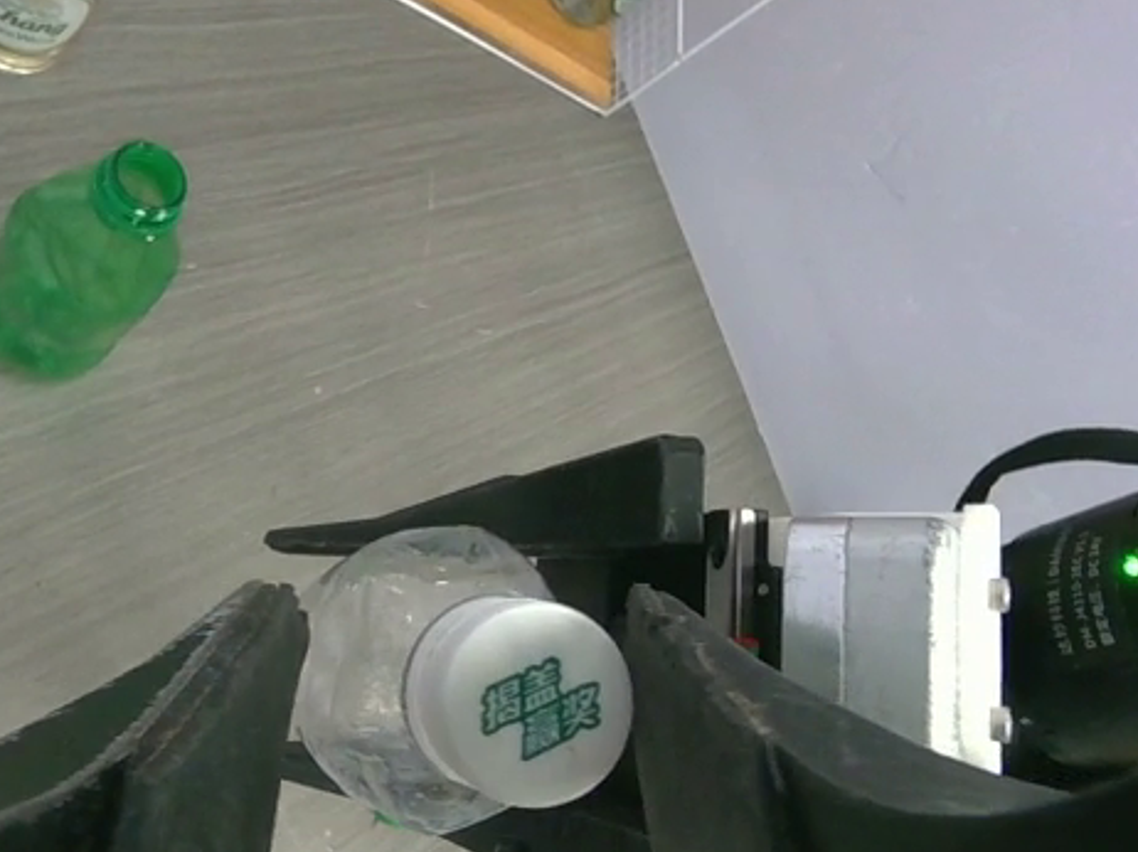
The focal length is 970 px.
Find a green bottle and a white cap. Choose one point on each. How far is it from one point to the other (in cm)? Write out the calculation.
Green bottle: pixel (87, 257), depth ≈ 34.1 cm
White cap: pixel (518, 683), depth ≈ 14.8 cm
Offset across the image ≈ 18.3 cm
Depth offset = 34.1 - 14.8 = 19.3 cm
Total distance = √(offset across the image² + depth offset²) = √(18.3² + 19.3²) = 26.6 cm
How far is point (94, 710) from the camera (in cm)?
9.4
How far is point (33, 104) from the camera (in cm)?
46.2
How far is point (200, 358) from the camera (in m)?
0.490
